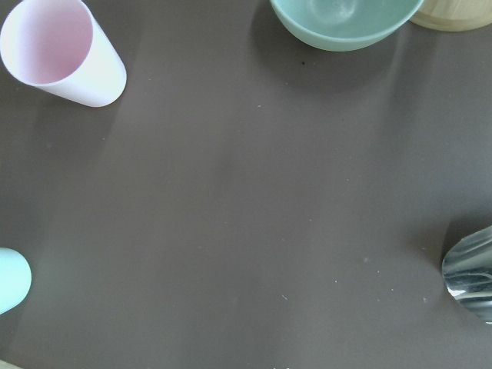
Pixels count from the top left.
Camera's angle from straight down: 8 deg
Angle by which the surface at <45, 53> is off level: 85 deg
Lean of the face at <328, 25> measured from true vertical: 83 deg
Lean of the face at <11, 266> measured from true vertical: 1 deg
